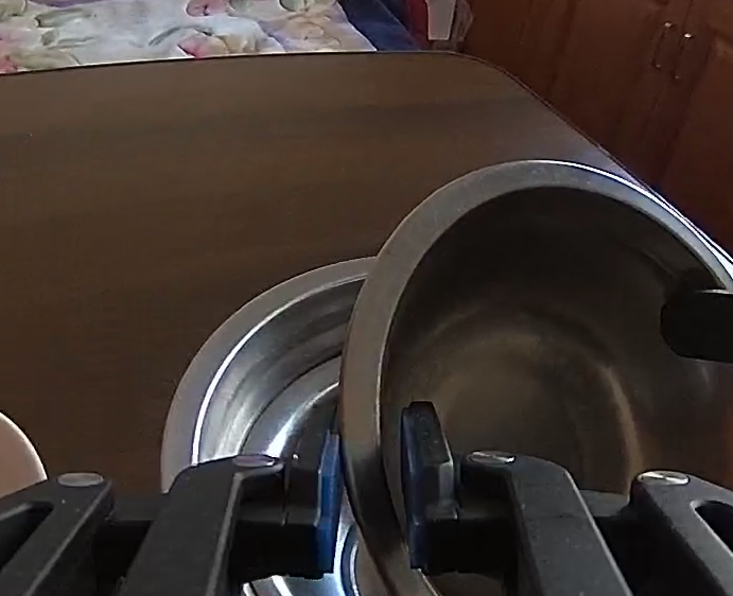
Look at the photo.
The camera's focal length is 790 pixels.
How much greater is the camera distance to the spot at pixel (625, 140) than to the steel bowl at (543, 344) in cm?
Roughly 134.9 cm.
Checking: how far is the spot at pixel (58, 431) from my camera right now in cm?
Roughly 24.4 cm.
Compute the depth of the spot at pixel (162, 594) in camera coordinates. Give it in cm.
Roughly 7.2 cm.
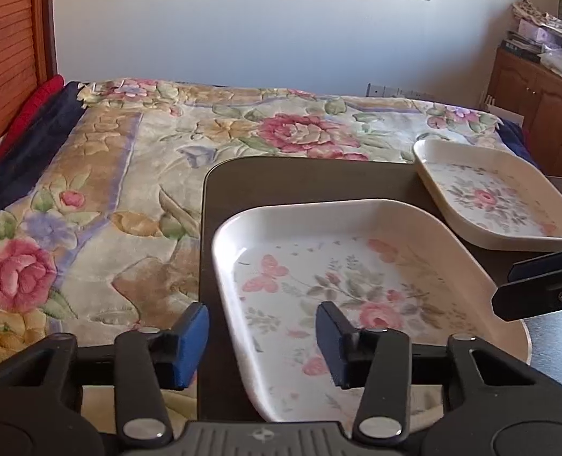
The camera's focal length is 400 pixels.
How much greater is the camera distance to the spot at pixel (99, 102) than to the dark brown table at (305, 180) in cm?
Roughly 66.2 cm.
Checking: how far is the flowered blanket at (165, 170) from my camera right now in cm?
Roughly 76.9 cm.
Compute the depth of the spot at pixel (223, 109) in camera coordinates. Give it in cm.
Roughly 110.6 cm.
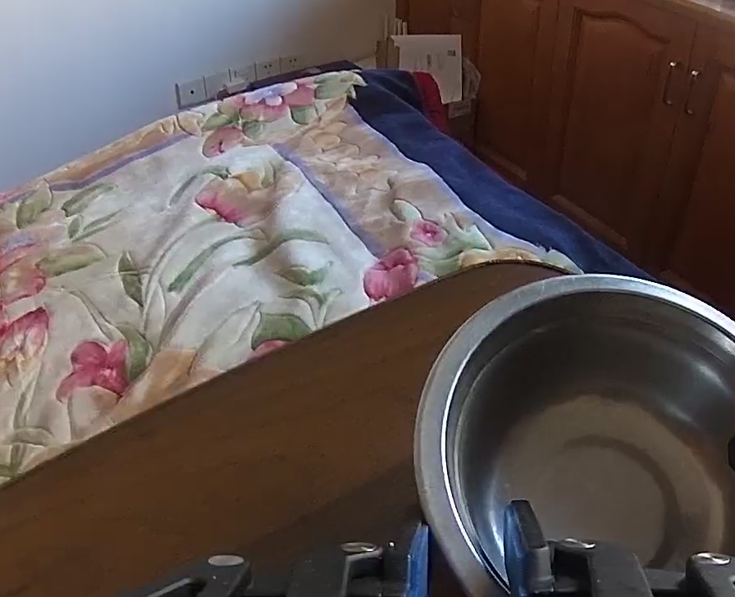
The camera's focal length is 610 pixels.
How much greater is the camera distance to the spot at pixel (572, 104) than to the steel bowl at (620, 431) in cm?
Roughly 116.5 cm.
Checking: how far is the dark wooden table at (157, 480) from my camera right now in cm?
Roughly 20.9 cm.
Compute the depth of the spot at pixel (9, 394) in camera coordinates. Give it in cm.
Roughly 62.3 cm.
